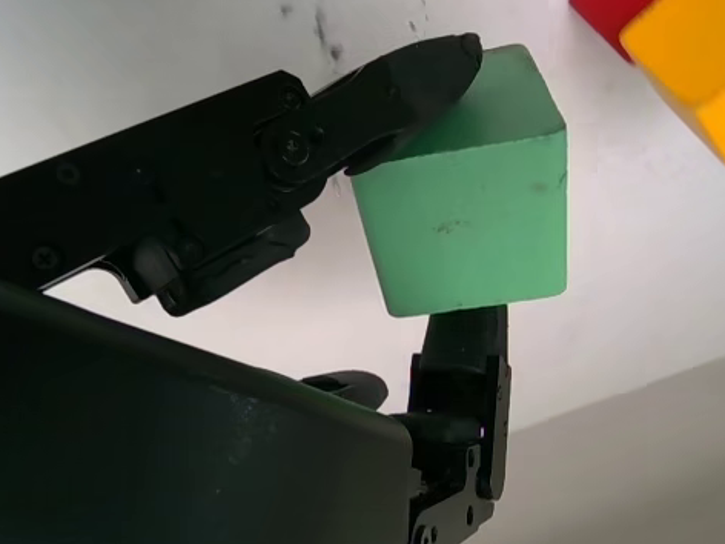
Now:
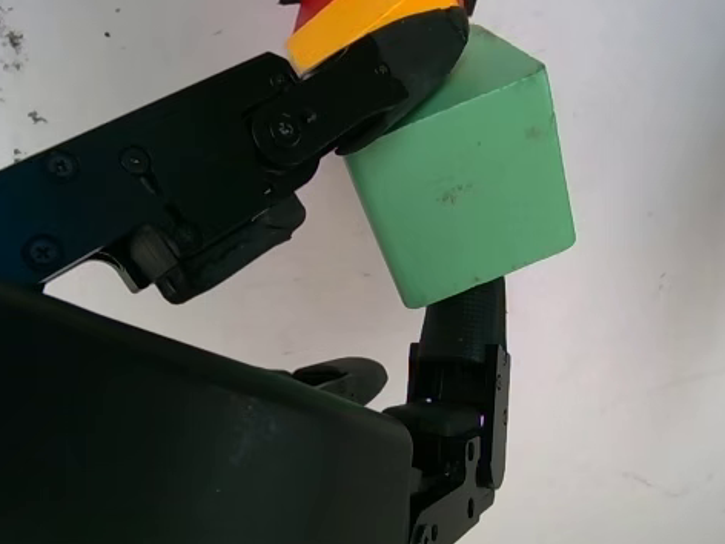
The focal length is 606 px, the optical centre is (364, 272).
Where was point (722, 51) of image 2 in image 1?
out of view
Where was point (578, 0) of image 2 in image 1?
out of view
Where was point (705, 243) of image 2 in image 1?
out of view
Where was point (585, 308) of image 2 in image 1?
out of view
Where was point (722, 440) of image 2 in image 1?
out of view
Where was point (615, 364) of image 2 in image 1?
out of view
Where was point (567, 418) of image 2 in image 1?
out of view
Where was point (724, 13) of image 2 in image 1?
out of view
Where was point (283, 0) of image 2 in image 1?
out of view
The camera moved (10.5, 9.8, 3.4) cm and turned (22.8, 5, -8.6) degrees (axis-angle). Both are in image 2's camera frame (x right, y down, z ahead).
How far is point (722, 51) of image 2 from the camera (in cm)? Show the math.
Match in image 1: out of view, so can't triangulate
Depth by eye ≈ 30.5 cm
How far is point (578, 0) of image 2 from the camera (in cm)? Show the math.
Match in image 1: out of view, so can't triangulate
Depth by eye ≈ 27.4 cm
